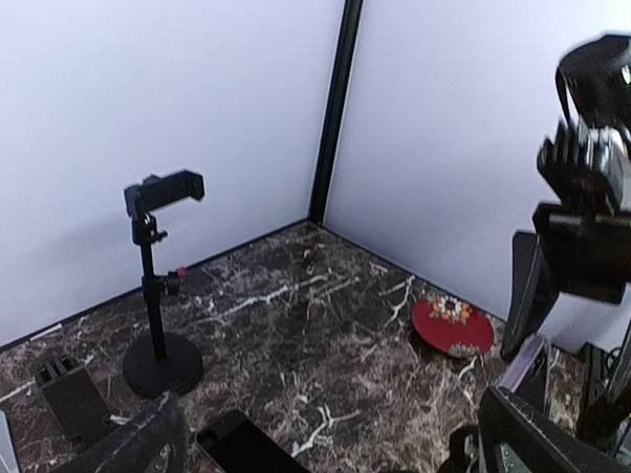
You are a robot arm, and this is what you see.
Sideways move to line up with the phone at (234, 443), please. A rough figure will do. Left 108 mm.
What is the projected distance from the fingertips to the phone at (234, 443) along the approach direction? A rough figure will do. 155 mm.
